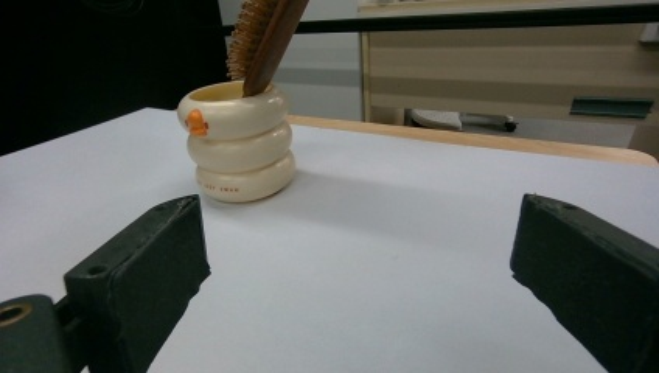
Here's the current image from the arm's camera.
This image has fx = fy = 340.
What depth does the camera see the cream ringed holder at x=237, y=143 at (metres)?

It's roughly 0.297 metres from the lens.

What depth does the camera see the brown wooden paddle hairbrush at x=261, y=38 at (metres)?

It's roughly 0.266 metres from the lens.

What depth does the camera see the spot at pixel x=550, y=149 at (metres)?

It's roughly 0.422 metres from the lens.

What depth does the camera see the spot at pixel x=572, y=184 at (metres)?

It's roughly 0.313 metres from the lens.

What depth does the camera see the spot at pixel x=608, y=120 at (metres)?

It's roughly 1.159 metres from the lens.

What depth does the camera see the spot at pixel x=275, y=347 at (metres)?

It's roughly 0.191 metres from the lens.

